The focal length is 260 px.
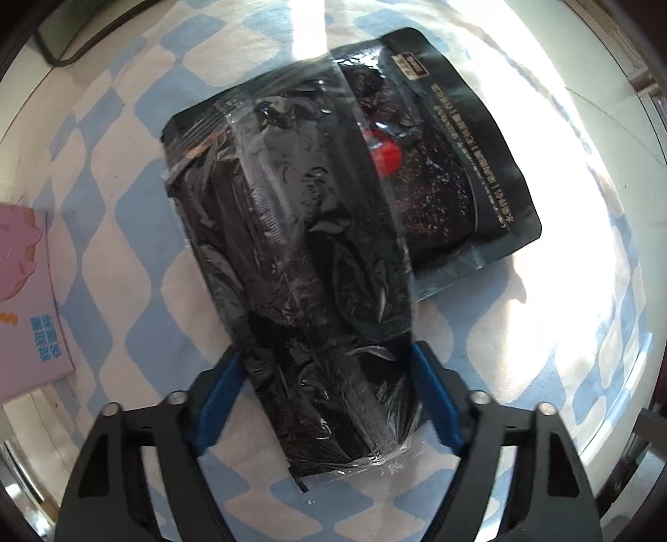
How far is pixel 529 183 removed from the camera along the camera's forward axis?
12.3 cm

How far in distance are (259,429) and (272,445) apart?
1.4cm

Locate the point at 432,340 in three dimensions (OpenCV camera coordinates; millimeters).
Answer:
(55, 32, 128)

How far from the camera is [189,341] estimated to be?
0.426 feet

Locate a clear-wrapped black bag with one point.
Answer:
(300, 271)

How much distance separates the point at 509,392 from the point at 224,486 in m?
0.214

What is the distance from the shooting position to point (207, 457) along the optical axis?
13.3cm

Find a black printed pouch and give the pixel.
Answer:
(467,167)

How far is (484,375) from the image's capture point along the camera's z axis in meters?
0.128

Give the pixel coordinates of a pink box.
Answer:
[25,300]

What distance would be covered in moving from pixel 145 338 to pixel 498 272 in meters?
0.221

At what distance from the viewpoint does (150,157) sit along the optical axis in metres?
0.127

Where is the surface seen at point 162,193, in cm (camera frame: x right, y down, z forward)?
(-10.3, -5.4, 12.8)

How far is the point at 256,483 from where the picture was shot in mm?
133

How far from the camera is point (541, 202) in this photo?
12.4 cm

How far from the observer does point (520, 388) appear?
127 millimetres
